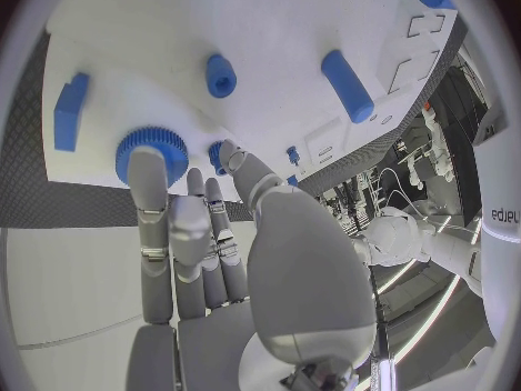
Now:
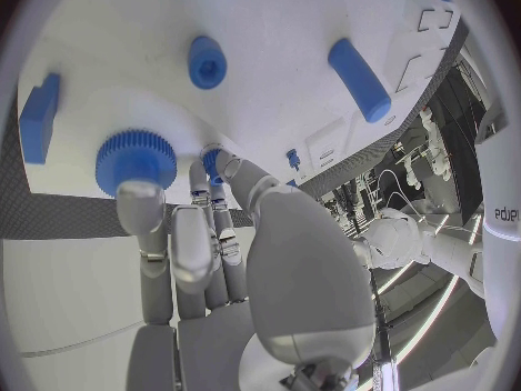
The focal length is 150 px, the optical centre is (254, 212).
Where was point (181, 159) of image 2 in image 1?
[193, 153]
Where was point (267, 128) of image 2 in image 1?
[268, 127]
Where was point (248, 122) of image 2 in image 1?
[252, 122]
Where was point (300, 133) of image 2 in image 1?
[299, 132]
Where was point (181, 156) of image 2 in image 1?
[193, 150]
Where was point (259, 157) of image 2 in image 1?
[261, 153]
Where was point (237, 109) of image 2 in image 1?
[242, 111]
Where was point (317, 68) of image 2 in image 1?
[311, 76]
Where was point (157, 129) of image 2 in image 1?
[172, 126]
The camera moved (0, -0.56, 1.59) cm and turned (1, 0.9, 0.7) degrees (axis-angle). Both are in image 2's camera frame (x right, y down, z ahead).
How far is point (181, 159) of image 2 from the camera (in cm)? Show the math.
Same point in image 1: (193, 153)
Lens distortion: too large to triangulate
Depth ≈ 11.5 cm
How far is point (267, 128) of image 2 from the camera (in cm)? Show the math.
Same point in image 1: (268, 127)
Lens distortion: too large to triangulate
Depth ≈ 11.6 cm
